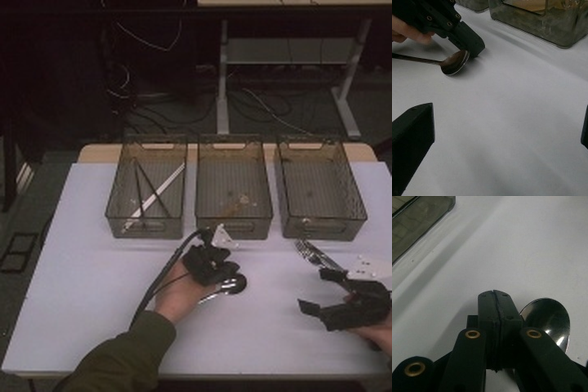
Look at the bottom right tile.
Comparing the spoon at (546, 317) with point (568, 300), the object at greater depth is point (568, 300).
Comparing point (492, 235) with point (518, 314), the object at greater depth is point (492, 235).
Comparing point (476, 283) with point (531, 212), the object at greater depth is point (531, 212).
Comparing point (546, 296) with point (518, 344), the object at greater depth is point (546, 296).
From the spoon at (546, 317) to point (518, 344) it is 2 cm.
